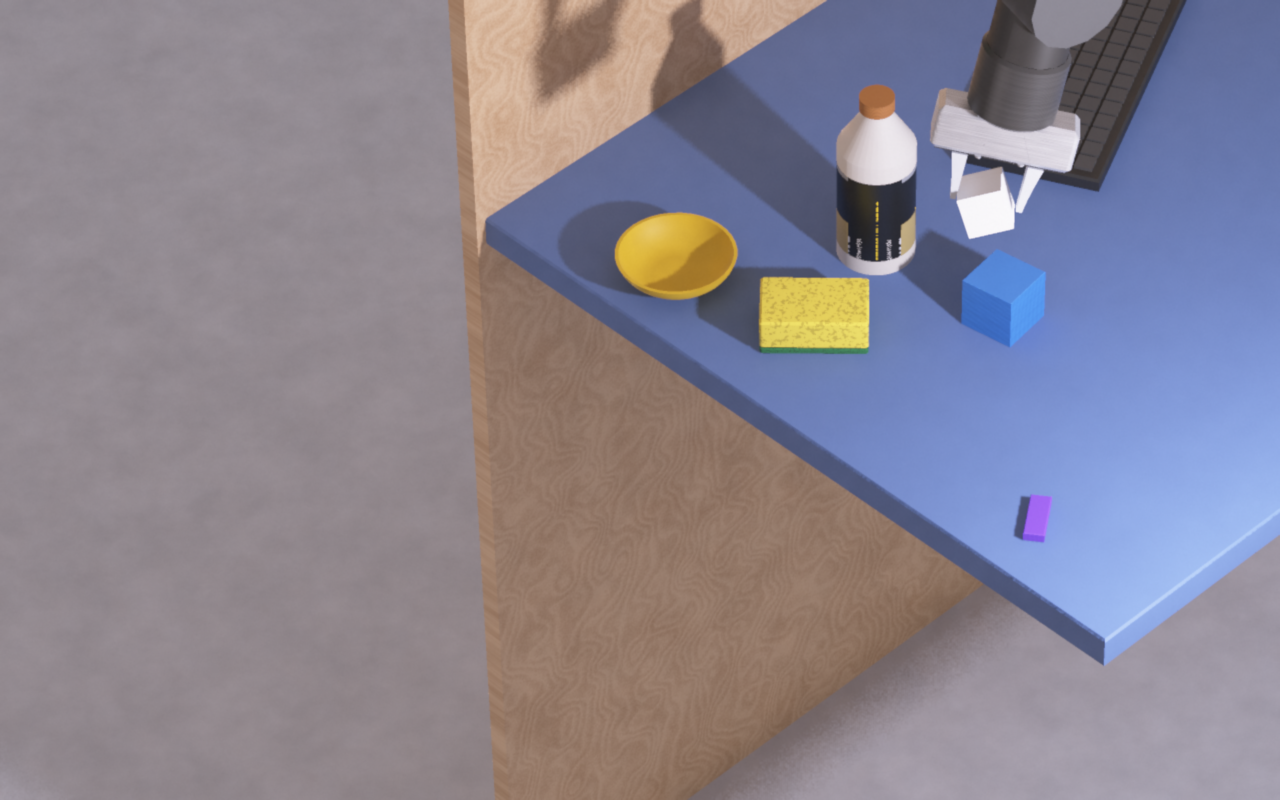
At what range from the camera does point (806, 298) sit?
4.709 meters

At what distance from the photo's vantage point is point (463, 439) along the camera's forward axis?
5.948 metres

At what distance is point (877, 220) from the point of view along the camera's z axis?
473.8 centimetres

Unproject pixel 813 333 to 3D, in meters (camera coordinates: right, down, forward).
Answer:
(0.144, -0.055, 4.693)

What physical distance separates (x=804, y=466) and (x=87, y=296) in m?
1.053

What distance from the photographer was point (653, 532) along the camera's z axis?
17.323ft

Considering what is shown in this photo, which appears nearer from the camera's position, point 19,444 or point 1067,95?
point 1067,95

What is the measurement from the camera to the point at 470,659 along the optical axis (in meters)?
5.711

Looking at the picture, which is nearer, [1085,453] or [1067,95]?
[1085,453]

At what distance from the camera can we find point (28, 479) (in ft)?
19.418

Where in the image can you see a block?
(985, 202)

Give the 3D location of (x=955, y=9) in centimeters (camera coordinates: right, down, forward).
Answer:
(28.1, -34.7, 503.7)

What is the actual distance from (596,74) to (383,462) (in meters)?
1.146

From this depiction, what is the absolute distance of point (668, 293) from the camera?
473.0 cm

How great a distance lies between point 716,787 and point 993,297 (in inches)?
40.42

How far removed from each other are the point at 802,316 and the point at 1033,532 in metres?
0.296

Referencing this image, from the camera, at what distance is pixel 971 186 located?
4.461 m

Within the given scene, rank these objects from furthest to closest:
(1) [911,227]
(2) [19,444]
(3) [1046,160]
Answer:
(2) [19,444]
(1) [911,227]
(3) [1046,160]
